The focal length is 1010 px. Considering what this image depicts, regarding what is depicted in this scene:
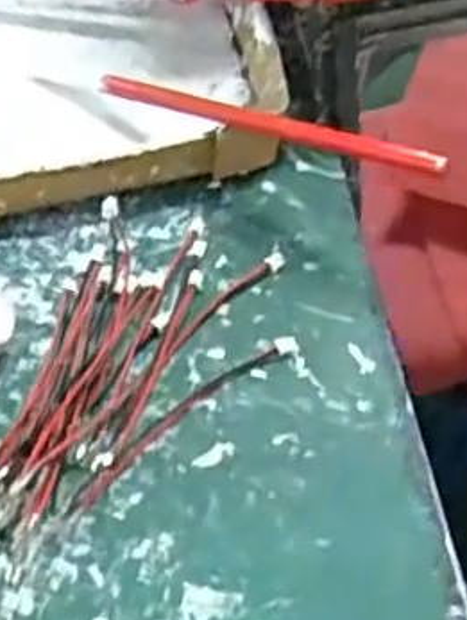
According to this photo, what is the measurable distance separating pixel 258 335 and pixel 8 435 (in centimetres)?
12.1

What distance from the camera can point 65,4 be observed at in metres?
0.578

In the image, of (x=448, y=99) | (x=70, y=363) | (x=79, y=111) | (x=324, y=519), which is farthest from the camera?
(x=448, y=99)

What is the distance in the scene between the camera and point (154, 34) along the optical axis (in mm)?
579

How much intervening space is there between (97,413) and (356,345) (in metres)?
0.122

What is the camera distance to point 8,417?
18.30 inches

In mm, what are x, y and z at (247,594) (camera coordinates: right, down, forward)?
(6, 114, 416)

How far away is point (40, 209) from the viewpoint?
1.701 ft

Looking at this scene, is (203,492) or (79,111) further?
(79,111)

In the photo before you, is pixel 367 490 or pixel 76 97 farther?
pixel 76 97

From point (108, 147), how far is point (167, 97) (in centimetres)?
5.5

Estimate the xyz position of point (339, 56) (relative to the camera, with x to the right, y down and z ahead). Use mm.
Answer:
(68, -163, 638)

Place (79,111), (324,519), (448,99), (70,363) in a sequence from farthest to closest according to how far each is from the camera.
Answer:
1. (448,99)
2. (79,111)
3. (70,363)
4. (324,519)

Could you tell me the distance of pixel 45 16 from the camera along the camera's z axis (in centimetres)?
59.0

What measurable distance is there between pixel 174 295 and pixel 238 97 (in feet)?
0.425

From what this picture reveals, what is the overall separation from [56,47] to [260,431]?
0.264 m

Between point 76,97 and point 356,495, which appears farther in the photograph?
point 76,97

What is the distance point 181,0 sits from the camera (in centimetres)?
55.7

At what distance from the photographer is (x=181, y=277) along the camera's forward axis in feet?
1.587

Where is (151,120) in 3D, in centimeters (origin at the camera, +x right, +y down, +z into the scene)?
(-4.3, -9.9, 52.2)

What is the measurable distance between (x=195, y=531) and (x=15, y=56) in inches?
11.68

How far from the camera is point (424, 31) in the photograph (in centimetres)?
61.7

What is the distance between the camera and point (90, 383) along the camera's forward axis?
452 millimetres
